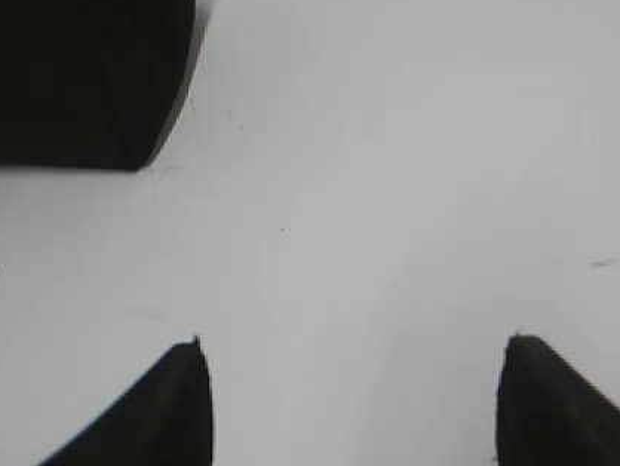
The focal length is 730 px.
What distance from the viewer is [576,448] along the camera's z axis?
84mm

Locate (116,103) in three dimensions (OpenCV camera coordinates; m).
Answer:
(-0.110, -0.074, 0.429)

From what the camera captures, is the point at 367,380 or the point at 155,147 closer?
the point at 367,380

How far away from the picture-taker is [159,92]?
0.456 meters

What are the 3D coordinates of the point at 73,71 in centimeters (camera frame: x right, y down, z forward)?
(-12.8, -8.8, 41.2)

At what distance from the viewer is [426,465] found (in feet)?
1.133

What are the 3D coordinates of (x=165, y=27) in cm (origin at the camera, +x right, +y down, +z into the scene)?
(-8.6, -12.3, 44.8)

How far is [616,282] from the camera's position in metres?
0.381

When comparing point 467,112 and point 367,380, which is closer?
point 367,380

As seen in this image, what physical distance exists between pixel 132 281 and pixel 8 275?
71mm

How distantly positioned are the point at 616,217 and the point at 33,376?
0.328 m

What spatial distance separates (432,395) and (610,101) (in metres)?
0.224

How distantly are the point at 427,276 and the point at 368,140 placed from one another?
0.103 metres

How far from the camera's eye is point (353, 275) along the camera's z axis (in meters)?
0.404

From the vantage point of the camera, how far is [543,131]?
441 millimetres

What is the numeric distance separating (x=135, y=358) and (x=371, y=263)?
0.136 meters

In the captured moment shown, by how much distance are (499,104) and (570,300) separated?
14.2cm

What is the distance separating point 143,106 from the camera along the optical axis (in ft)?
1.461

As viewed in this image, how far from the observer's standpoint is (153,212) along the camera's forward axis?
1.446ft

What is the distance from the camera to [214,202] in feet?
1.445
